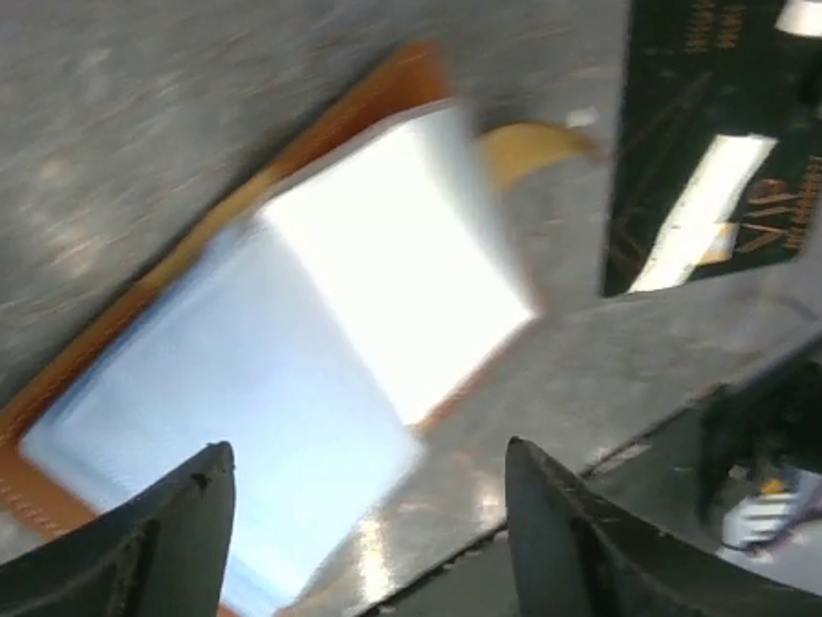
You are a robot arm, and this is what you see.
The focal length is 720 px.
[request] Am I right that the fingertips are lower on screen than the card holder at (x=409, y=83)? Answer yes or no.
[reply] Yes.
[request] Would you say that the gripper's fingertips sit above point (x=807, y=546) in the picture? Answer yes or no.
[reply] Yes.
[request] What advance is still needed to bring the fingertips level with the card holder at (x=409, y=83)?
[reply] 10.8 centimetres along the approach axis.
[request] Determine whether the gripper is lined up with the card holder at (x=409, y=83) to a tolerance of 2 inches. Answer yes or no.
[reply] Yes
